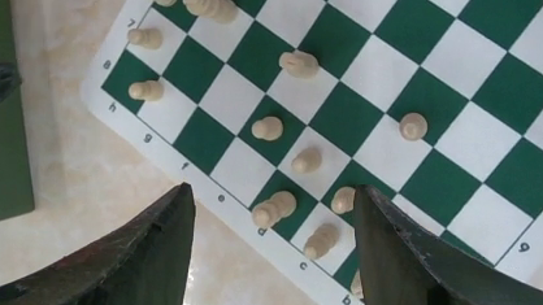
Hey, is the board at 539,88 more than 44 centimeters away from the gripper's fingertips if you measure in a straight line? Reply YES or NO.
NO
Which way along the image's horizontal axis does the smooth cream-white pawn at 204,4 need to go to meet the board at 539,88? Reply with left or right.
right
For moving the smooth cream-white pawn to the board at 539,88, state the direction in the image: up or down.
down
